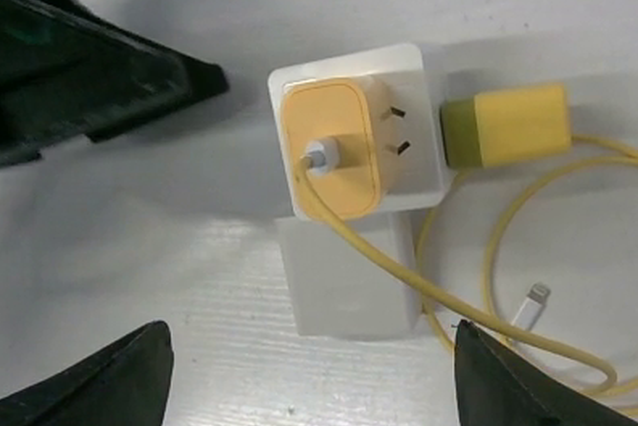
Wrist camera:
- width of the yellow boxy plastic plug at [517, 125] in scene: 2.6 cm
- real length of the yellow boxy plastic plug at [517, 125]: 4.4 cm
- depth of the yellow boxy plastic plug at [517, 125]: 22.9 cm
